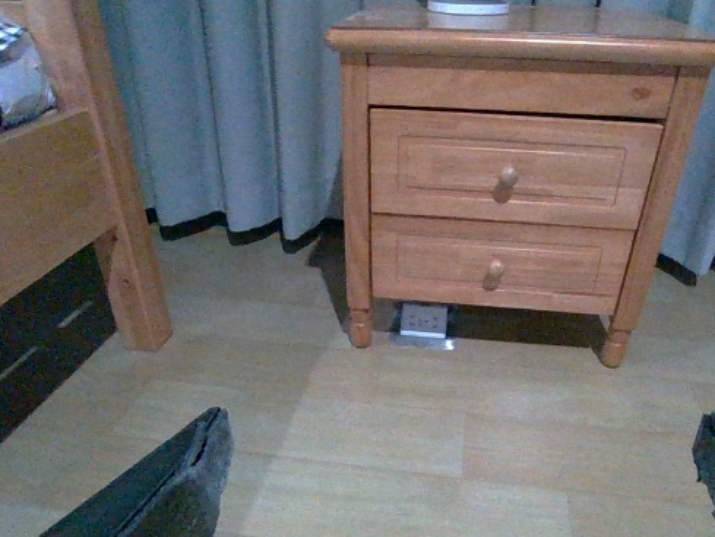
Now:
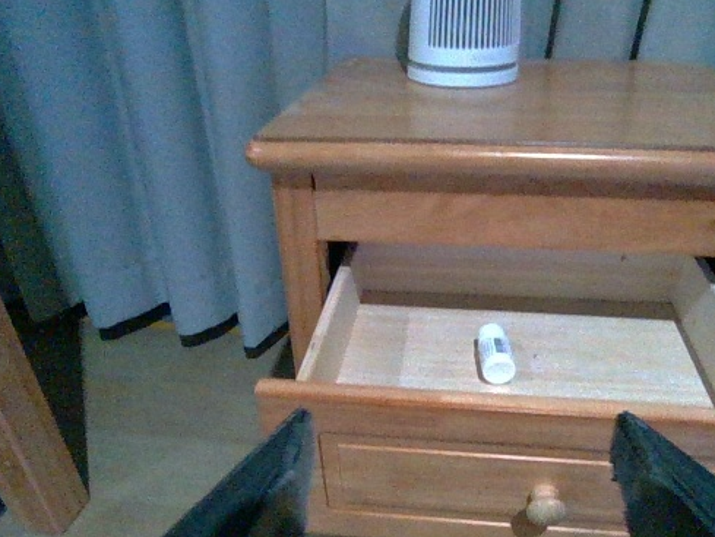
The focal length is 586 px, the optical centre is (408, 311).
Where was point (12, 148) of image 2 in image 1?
hidden
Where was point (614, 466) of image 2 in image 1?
on the gripper
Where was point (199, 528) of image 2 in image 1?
on the gripper
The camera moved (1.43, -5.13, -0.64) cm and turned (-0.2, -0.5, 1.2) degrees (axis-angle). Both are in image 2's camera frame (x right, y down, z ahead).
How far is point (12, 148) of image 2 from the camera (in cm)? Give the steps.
Match in image 1: hidden, so can't triangulate
Depth by eye ≈ 88.3 cm
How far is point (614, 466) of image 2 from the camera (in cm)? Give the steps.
Match in image 1: it moves with the camera, so can't triangulate
Depth by eye ≈ 10.2 cm
